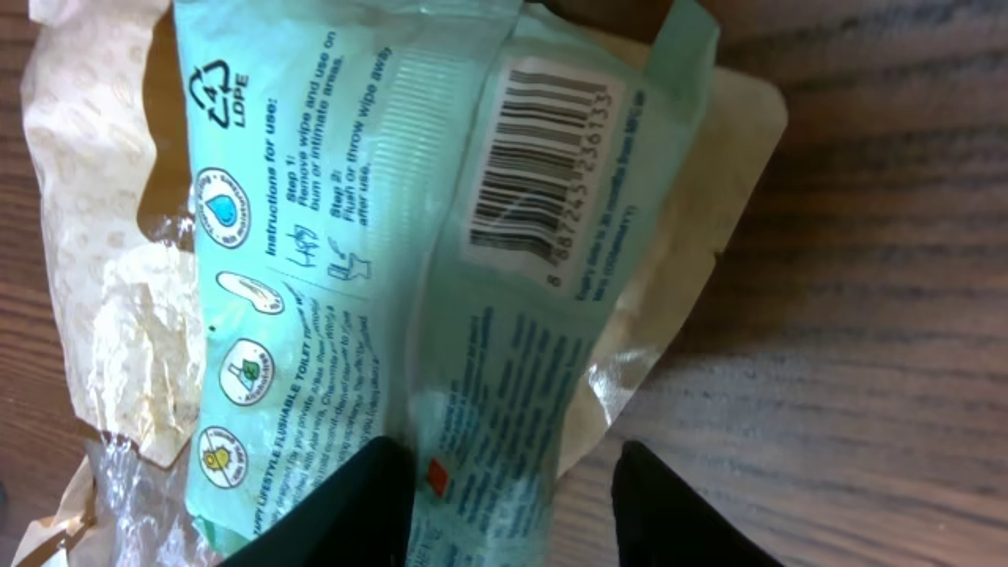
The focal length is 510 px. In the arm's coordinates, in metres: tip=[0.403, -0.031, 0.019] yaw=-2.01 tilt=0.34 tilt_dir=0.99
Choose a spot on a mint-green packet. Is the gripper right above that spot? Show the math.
Mint-green packet: at (438, 151)
Spot straight below the gripper: (500, 465)
Offset right in the picture ≈ -0.007 m
Offset up in the picture ≈ 0.057 m
Picture right, in the arm's axes = (cos(yaw), sin(yaw)) = (cos(-2.01), sin(-2.01)) = (-0.425, -0.905)
Picture up, in the arm's axes = (-sin(yaw), cos(yaw)) = (0.905, -0.425)
Move = offset right × picture right + offset up × picture up = -0.007 × (-0.425, -0.905) + 0.057 × (0.905, -0.425) = (0.055, -0.018) m
Goal = tip + move = (0.403, -0.031) + (0.055, -0.018) = (0.458, -0.049) m
Length of the move = √(0.055² + (-0.018)²) = 0.058 m
Lined up (within 0.02 m)? 0.058 ≥ 0.02, so no
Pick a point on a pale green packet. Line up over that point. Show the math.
Pale green packet: at (586, 126)
Spot straight below the gripper: (500, 465)
Offset right in the picture ≈ 0.012 m
Offset up in the picture ≈ 0.062 m
Picture right, in the arm's axes = (cos(yaw), sin(yaw)) = (cos(-2.01), sin(-2.01)) = (-0.425, -0.905)
Picture up, in the arm's axes = (-sin(yaw), cos(yaw)) = (0.905, -0.425)
Move = offset right × picture right + offset up × picture up = 0.012 × (-0.425, -0.905) + 0.062 × (0.905, -0.425) = (0.051, -0.037) m
Goal = tip + move = (0.403, -0.031) + (0.051, -0.037) = (0.454, -0.068) m
Length of the move = √(0.051² + (-0.037)²) = 0.063 m
Lined up already (within 0.02 m)? 0.063 ≥ 0.02, so no
